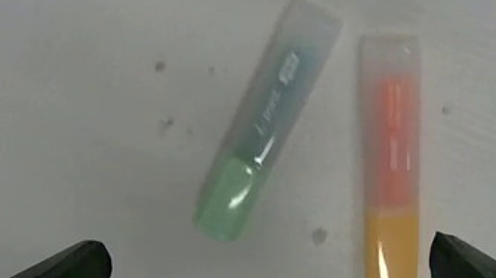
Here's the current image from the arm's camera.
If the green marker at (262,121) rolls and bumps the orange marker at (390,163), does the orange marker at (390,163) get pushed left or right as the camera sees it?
right

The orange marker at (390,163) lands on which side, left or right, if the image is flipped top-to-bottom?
right

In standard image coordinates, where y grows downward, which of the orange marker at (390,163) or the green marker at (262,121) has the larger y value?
the orange marker

